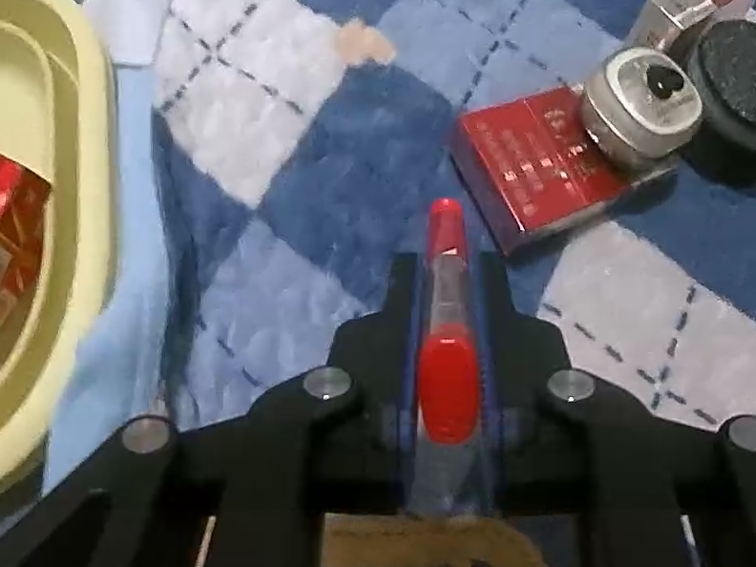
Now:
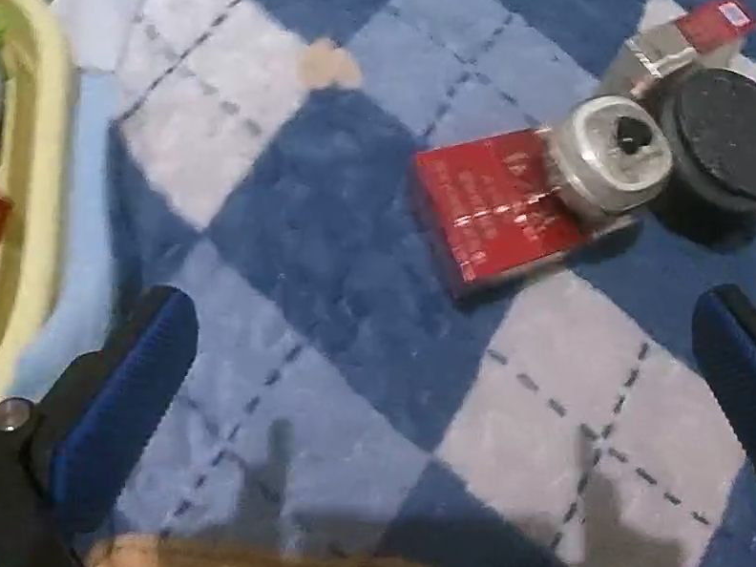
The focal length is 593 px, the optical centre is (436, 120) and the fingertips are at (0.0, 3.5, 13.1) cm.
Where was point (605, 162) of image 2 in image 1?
[641, 108]
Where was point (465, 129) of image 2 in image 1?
[501, 93]
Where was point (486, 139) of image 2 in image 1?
[524, 99]
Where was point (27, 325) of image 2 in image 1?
[85, 311]
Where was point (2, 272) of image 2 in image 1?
[54, 261]
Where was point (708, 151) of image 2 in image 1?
[736, 95]
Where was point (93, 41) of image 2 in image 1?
[126, 39]
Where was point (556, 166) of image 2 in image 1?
[593, 117]
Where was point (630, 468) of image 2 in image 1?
[688, 409]
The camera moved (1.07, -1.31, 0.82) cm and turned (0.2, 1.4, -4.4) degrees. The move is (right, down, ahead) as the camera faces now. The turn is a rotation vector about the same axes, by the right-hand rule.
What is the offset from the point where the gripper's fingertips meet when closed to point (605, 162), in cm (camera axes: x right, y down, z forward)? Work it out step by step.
Match in image 1: (641, 108)
Lens distortion: small
Corrected for the turn = (641, 108) rotated by (-0.2, -1.4, 4.4) degrees = (625, 125)
Parallax in y = 125 - 162 = -37 px
Pixels from centre = 125 - 120 = 5 px
Depth = (focal length * move down - pixels from centre * move ahead) / parallax = (593 * (-1.31) - 5 * 0.82) / (-37) = (-776.83 - 4.1) / (-37) = -780.93 / (-37) = 21.1 cm
Right of the camera ~ 6.2 cm
Down from the camera ~ 1.6 cm
Offset = (right, down, depth) - fingertips = (6.2, 1.6, 21.1) - (0.0, 3.5, 13.1) = (6.2, -1.9, 8.0) cm
Is that point where the fingertips would close? no
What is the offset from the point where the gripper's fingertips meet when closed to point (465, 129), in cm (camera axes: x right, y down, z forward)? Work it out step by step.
Match in image 1: (501, 93)
Lens distortion: small
Corrected for the turn = (501, 93) rotated by (-0.2, -1.4, 4.4) degrees = (488, 100)
Parallax in y = 100 - 129 = -29 px
Pixels from centre = 100 - 120 = -20 px
Depth = (focal length * move down - pixels from centre * move ahead) / parallax = (593 * (-1.31) - (-20) * 0.82) / (-29) = (-776.83 - (-16.4)) / (-29) = -760.43 / (-29) = 26.2 cm
Right of the camera = (x - centre x) * depth / focal length = (465 - 436) * 26.2 / 593 = 1.3 cm
Down from the camera = (y - centre y) * depth / focal length = (129 - 120) * 26.2 / 593 = 0.4 cm
Offset = (right, down, depth) - fingertips = (1.3, 0.4, 26.2) - (0.0, 3.5, 13.1) = (1.3, -3.1, 13.1) cm
Is that point where the fingertips would close? no
